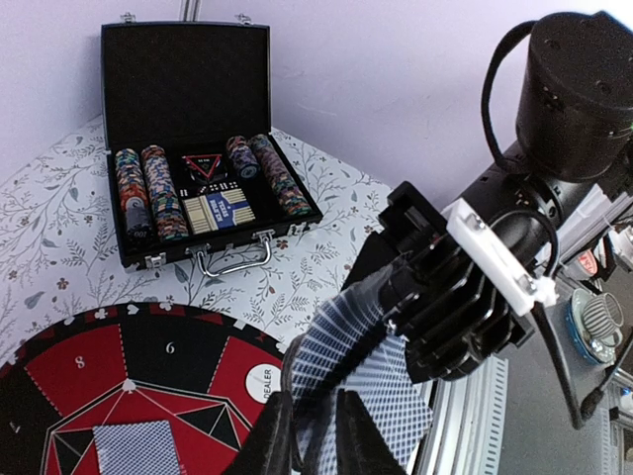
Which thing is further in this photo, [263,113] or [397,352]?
[263,113]

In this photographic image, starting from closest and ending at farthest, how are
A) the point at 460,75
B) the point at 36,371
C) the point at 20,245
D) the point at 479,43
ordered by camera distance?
the point at 36,371 < the point at 20,245 < the point at 479,43 < the point at 460,75

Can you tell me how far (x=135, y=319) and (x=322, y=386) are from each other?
33.7cm

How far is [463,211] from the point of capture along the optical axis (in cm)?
10.1

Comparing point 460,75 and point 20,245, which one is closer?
point 20,245

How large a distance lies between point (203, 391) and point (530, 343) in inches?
22.42

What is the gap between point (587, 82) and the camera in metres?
0.09

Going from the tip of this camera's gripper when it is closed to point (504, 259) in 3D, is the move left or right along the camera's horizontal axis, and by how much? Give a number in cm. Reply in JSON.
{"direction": "right", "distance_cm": 5.8}

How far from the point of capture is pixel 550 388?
0.47 metres

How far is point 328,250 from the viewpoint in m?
0.52

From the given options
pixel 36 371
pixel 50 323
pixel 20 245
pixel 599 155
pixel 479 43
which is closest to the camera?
pixel 599 155

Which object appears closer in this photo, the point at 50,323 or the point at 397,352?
the point at 397,352

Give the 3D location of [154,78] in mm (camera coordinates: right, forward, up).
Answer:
(-255, 462, 248)

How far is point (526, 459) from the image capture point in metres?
0.37

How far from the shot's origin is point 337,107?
66.4 cm

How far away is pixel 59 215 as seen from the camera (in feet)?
1.29

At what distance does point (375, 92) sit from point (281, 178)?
0.27 meters

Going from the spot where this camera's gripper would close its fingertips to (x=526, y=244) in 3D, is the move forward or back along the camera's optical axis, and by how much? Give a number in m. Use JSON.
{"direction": "forward", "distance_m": 0.049}

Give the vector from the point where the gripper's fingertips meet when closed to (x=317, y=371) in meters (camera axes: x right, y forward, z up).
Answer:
(0.001, 0.002, 0.010)

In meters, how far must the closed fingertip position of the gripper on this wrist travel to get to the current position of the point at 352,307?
0.03

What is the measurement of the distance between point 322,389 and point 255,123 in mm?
559

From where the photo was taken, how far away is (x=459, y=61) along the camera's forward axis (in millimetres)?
507

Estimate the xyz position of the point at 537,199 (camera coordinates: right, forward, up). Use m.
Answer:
(0.113, 0.144, 0.017)

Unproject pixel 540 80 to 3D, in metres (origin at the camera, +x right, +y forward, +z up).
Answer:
(0.088, 0.101, 0.059)

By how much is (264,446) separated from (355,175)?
0.62 metres

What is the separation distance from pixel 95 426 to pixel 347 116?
26.50 inches

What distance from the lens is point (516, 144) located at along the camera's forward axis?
0.16 metres
